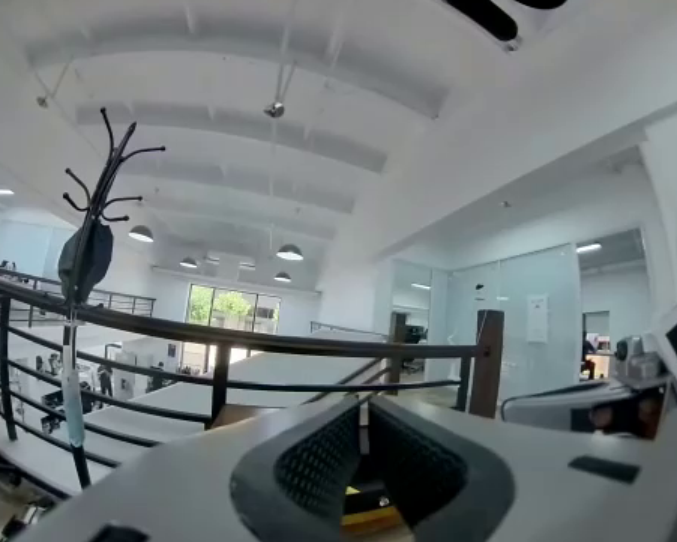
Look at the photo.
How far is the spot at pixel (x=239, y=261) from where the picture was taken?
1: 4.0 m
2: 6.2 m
2
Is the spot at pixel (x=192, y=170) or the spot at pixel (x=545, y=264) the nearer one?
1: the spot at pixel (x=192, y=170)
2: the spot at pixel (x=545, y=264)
2
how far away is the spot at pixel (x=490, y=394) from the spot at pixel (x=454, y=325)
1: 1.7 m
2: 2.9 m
2
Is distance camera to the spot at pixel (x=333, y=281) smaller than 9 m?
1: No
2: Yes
2
